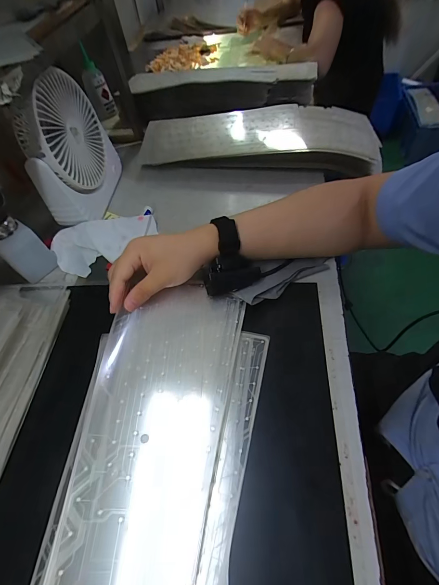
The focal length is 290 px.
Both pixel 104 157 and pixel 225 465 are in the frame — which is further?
pixel 104 157

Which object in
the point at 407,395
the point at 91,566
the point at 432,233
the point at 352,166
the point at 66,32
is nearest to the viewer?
the point at 91,566

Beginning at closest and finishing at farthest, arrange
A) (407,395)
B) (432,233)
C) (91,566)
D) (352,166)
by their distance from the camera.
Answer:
1. (91,566)
2. (432,233)
3. (407,395)
4. (352,166)

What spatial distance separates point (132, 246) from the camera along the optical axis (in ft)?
1.145

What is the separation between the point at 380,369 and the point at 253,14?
1.485m

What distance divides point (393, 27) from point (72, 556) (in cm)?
134.5

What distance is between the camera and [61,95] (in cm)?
43.7

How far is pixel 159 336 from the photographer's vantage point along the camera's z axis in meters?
0.353

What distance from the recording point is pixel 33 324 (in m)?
0.387

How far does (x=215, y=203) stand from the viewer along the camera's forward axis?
0.552 meters

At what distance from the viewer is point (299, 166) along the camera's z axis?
530 millimetres

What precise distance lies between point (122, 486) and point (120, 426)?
0.051m

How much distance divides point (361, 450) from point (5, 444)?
365mm

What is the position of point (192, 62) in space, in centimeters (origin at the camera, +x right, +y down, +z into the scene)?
(-10.0, -85.9, 110.3)

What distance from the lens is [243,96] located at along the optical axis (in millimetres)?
647

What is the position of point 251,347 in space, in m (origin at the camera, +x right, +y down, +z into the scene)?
(0.038, 0.066, 0.352)

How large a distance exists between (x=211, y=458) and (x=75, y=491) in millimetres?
121

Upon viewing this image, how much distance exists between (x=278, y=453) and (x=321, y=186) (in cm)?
32.7

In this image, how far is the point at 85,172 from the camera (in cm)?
48.7

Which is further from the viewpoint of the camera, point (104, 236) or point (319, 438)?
point (104, 236)

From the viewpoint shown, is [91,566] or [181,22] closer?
[91,566]

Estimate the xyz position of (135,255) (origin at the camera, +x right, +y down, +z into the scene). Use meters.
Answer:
(-0.098, -0.043, 0.344)

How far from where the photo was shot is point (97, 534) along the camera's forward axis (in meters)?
0.247
